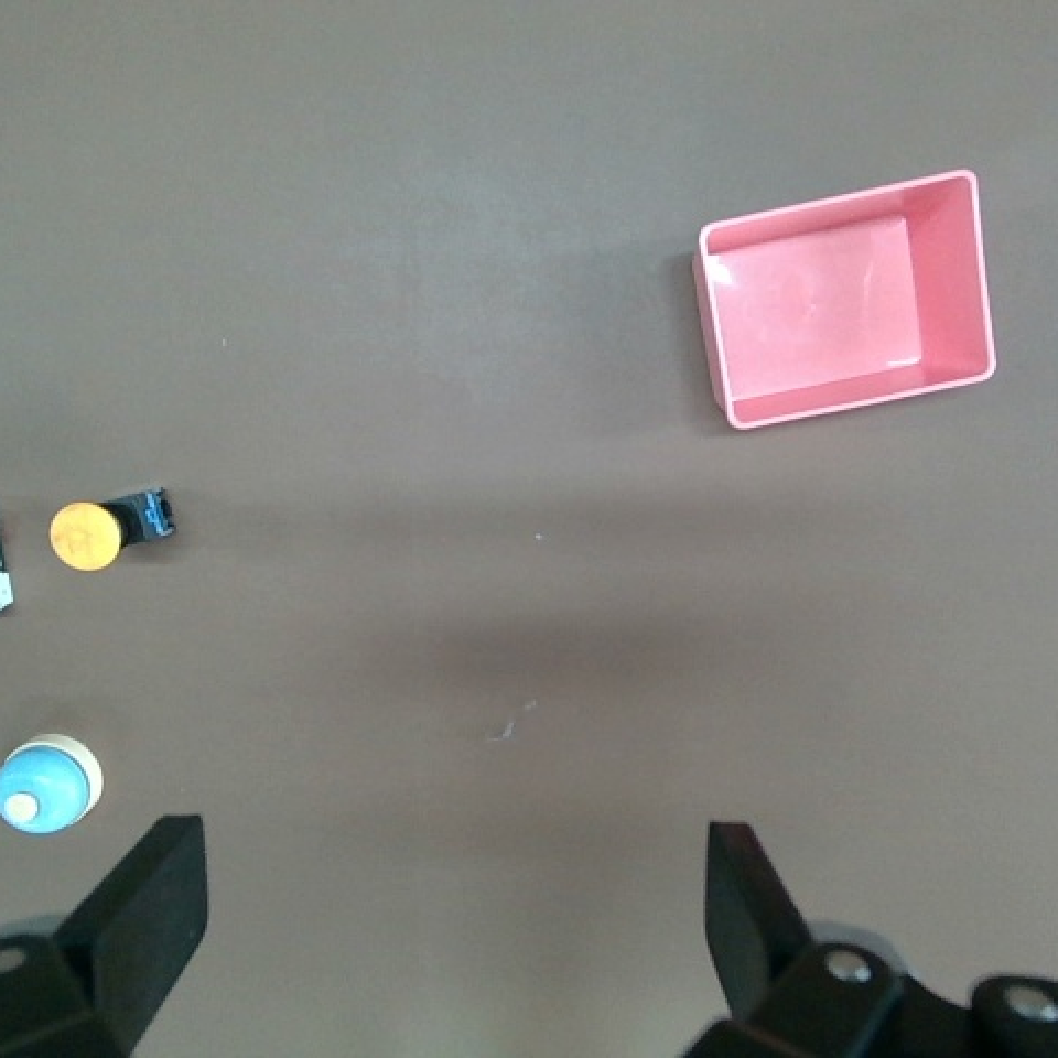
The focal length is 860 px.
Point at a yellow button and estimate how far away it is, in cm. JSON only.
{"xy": [87, 538], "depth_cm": 47.4}
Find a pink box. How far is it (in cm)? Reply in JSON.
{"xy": [840, 303], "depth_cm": 51.2}
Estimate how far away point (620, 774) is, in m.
0.577
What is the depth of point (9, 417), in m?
0.538
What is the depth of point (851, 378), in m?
0.520
